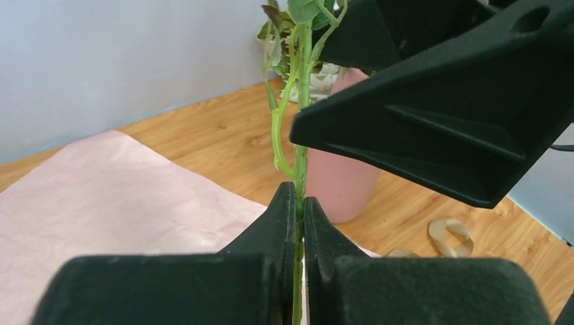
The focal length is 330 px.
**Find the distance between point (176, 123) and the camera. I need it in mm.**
656 mm

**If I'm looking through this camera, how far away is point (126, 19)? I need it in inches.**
20.3 in

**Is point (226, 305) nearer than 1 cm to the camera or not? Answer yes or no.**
no

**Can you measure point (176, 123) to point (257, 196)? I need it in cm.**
22.6 cm

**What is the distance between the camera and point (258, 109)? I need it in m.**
0.716 m

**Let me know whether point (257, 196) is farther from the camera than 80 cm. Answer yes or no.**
no

